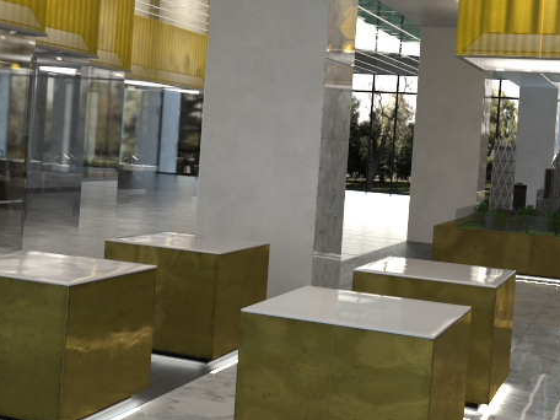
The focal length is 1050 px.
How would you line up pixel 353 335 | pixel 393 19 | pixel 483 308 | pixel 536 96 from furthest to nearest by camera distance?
1. pixel 536 96
2. pixel 393 19
3. pixel 483 308
4. pixel 353 335

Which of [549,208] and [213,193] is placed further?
[549,208]

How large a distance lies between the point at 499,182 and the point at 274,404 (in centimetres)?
1658

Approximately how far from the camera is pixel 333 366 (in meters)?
6.95

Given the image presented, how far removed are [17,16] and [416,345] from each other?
12531mm

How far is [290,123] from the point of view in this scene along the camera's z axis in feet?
43.7

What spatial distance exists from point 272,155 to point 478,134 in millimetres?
13800

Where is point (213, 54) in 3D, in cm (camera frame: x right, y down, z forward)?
(-88, -203, 1361)

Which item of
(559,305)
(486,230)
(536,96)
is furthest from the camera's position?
(536,96)

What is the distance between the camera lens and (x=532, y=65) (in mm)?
21782

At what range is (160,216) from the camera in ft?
92.6

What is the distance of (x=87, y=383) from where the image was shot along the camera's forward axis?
797 cm

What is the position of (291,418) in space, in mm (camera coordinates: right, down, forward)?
(51, 1364, 7057)

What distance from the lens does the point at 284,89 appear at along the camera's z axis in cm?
1333

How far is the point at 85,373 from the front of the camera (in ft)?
26.0

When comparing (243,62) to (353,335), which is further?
(243,62)

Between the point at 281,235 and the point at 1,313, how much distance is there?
6.06m

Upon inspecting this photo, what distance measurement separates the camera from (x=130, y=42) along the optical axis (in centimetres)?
2831

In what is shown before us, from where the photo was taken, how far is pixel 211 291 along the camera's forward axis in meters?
10.4

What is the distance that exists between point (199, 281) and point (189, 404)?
1722mm

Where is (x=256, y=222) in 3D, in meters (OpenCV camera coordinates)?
(-0.33, 0.16, 13.53)

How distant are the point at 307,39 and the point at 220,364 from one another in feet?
14.9

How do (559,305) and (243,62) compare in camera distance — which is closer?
(243,62)
